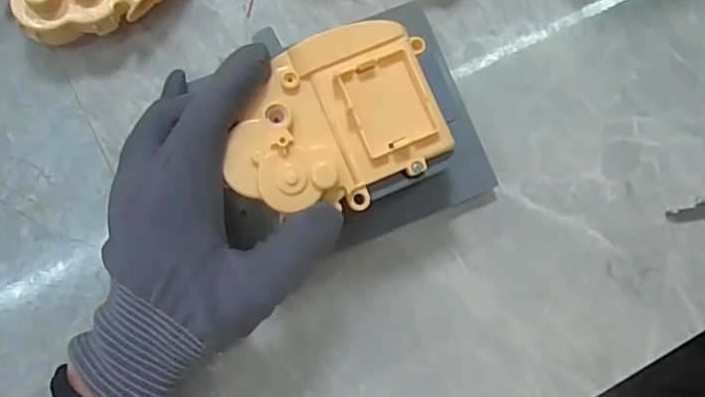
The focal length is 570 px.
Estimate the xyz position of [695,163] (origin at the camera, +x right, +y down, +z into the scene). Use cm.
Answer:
(19.0, -2.1, 33.5)

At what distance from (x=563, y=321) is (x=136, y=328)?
0.214 meters

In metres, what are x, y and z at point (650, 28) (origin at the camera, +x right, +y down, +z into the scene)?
(0.171, -0.099, 0.338)

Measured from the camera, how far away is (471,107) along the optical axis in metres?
0.314

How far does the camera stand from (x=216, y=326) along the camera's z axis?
0.739 feet

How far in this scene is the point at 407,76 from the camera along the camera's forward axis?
0.818ft

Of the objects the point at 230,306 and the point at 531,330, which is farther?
the point at 531,330

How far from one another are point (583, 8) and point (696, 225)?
0.444 ft

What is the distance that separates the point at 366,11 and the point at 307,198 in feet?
0.434

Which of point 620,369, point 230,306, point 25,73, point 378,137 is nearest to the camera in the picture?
point 230,306

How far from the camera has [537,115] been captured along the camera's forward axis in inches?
12.69

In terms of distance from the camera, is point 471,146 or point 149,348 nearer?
point 149,348

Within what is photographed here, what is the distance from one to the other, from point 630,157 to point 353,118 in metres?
0.176

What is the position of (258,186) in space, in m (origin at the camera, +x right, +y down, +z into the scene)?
(-0.039, -0.005, 0.233)

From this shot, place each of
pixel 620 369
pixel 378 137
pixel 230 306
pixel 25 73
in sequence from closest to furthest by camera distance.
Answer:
pixel 230 306
pixel 378 137
pixel 25 73
pixel 620 369

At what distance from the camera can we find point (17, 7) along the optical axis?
0.254 meters

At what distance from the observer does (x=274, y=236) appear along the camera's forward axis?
22.9cm

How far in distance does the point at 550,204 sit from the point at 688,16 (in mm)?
143

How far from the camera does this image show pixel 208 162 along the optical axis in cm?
22.6

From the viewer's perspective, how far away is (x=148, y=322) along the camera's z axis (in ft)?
0.760

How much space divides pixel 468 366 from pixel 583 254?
8.7 centimetres

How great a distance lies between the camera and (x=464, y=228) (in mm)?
309
